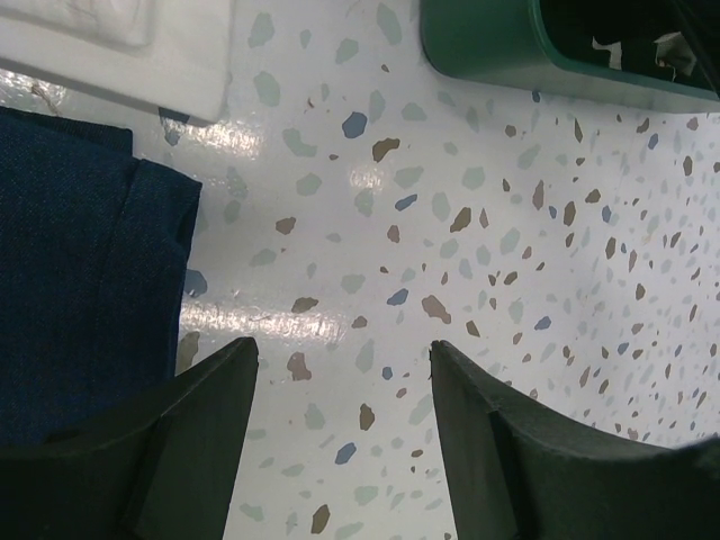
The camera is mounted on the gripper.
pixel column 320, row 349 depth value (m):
0.249
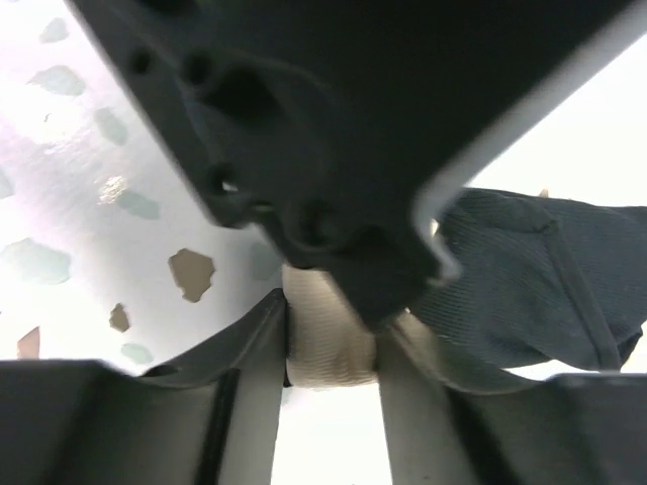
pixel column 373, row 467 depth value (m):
0.192
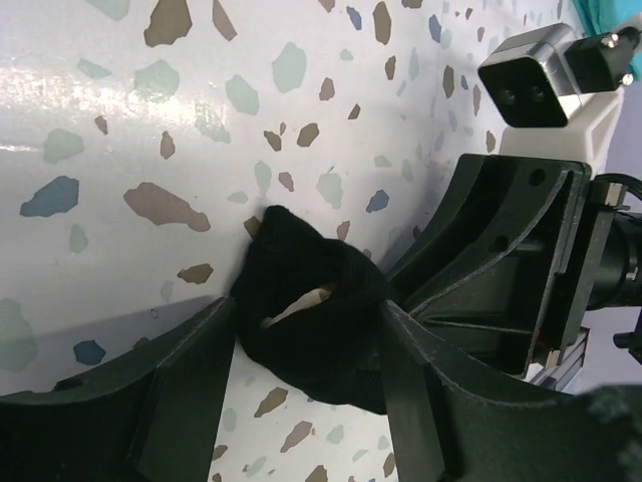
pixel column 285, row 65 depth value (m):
0.157
